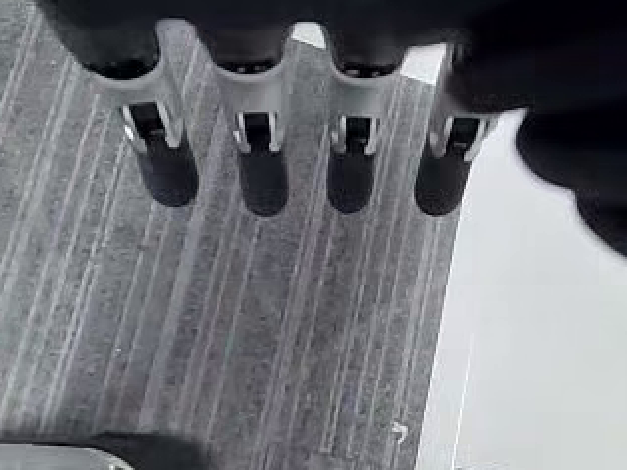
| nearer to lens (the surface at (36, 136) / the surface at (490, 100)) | the surface at (490, 100) |
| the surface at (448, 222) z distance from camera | 0.678 metres |
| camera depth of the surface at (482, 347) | 0.516 metres |
